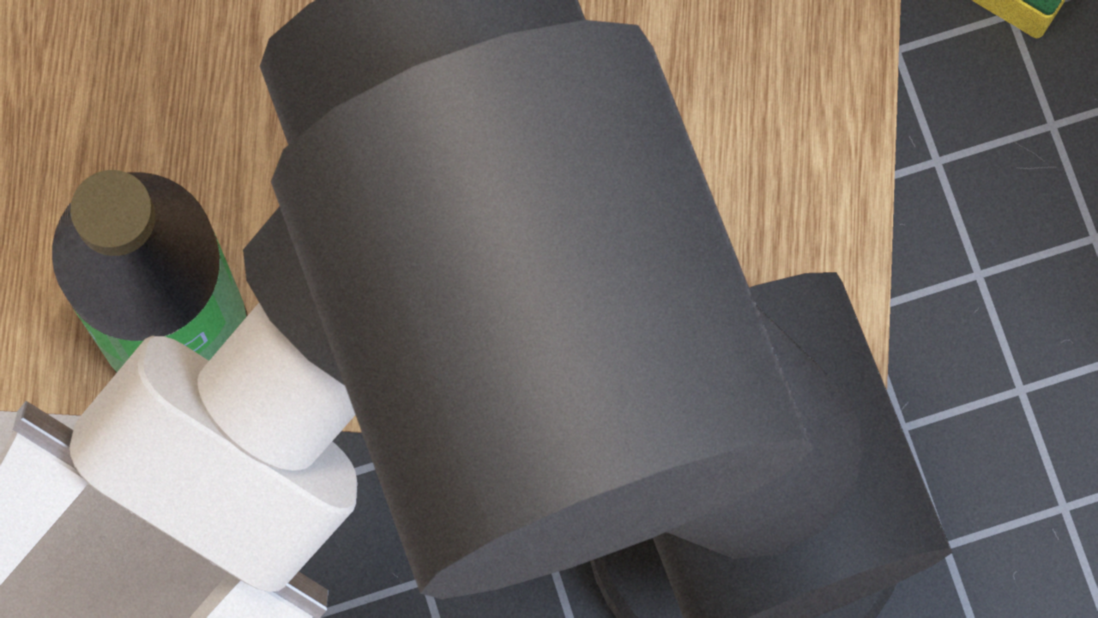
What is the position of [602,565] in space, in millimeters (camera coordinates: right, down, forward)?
(23, 108, 1242)

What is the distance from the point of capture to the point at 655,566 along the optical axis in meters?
1.241

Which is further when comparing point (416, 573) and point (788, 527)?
point (788, 527)

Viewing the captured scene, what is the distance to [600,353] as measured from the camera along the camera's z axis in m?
0.695

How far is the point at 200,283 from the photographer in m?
1.156

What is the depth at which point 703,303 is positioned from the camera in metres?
0.711

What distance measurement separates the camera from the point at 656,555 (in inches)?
48.91

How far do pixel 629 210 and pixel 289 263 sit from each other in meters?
0.252

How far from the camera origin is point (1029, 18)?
131.6 centimetres

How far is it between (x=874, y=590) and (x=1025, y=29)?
307mm

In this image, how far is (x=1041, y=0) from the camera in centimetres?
129.9

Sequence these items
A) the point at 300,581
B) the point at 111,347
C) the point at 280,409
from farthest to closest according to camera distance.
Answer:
1. the point at 111,347
2. the point at 300,581
3. the point at 280,409

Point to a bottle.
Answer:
(144, 266)

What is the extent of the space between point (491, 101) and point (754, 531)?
1.042 feet

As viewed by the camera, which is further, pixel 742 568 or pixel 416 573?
pixel 742 568

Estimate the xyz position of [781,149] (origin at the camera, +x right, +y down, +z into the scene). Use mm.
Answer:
(104, -71, 1320)

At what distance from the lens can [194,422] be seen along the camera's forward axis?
0.972 metres

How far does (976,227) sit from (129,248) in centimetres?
40.5
